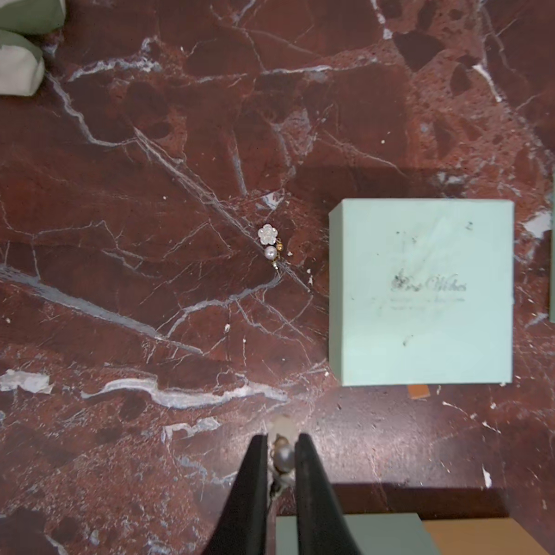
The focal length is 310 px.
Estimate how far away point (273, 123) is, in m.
0.192
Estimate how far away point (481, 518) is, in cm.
20.2
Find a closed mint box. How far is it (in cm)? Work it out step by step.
Pixel: (420, 292)
Opposite edges: (420, 383), (421, 198)
Apparent size = √((421 - 420)² + (383 - 198)²) = 185 px
Actual size ≈ 9.1 cm
Distance from the camera = focal length × actual size / apparent size = 310 × 9.1 / 185 = 15.2 cm
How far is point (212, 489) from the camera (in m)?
0.195
